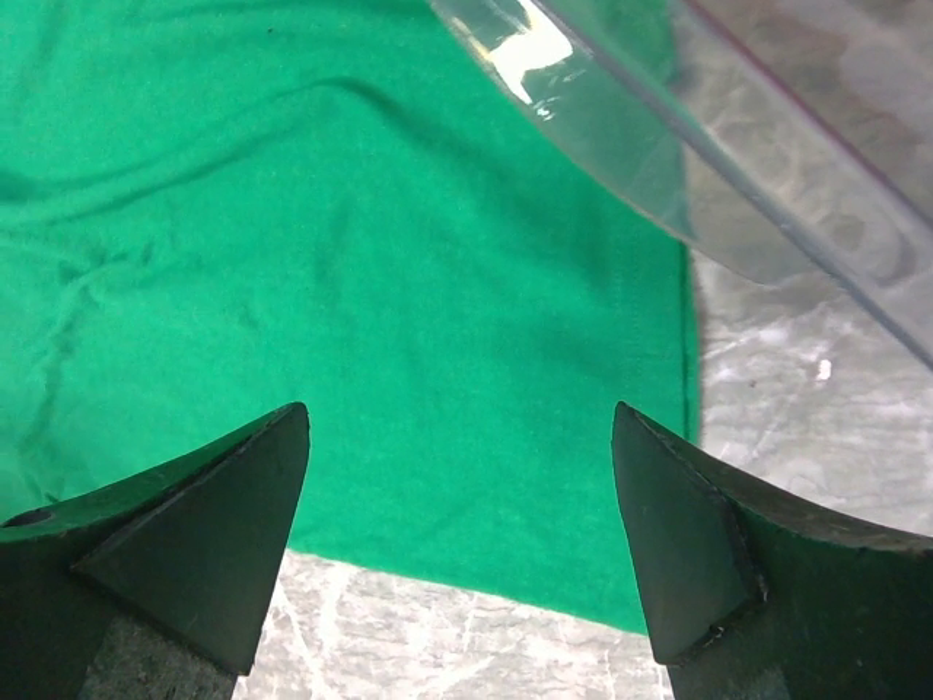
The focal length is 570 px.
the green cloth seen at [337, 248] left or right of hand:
Left
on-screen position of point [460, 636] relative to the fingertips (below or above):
Below
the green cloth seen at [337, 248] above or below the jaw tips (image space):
Above
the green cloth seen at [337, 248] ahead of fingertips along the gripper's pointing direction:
0.095 m
